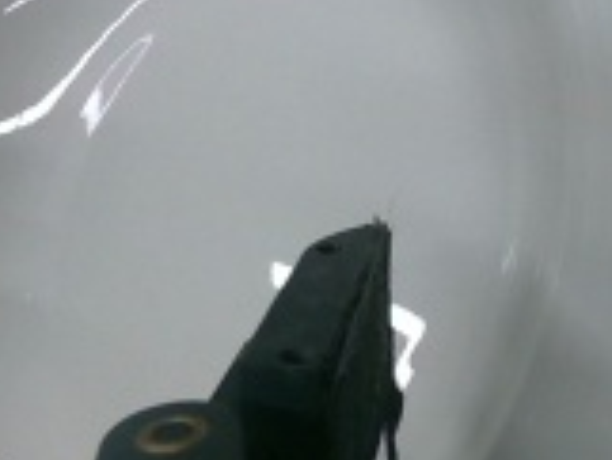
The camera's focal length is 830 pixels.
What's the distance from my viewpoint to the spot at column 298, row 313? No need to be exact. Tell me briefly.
8 cm from the camera.
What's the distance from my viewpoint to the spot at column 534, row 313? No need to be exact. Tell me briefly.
9 cm from the camera.
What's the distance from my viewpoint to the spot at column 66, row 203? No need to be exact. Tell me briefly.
19 cm from the camera.
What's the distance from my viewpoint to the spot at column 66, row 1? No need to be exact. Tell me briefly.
19 cm from the camera.
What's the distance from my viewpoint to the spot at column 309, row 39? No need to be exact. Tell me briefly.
15 cm from the camera.
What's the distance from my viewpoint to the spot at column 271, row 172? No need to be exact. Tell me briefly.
15 cm from the camera.
